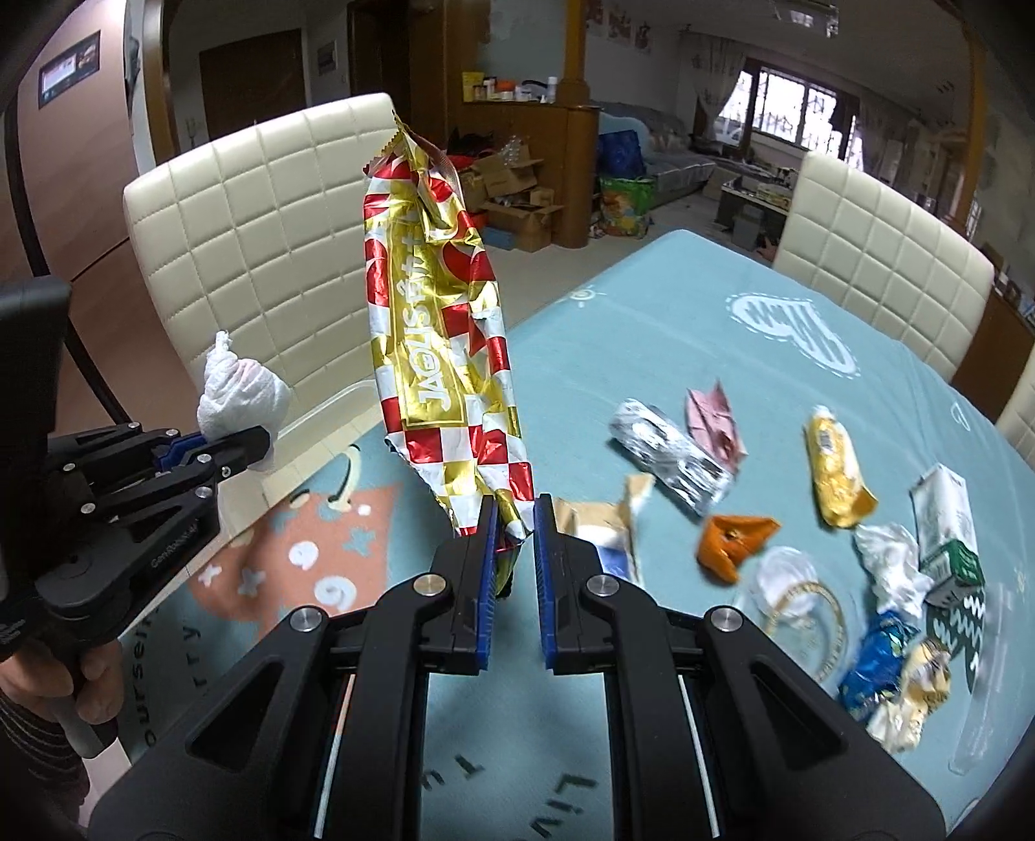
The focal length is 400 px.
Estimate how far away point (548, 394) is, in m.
0.258
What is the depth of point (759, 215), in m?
2.235
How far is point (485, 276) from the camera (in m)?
0.141
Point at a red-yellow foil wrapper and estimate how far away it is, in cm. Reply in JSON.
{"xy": [433, 293], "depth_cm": 15.0}
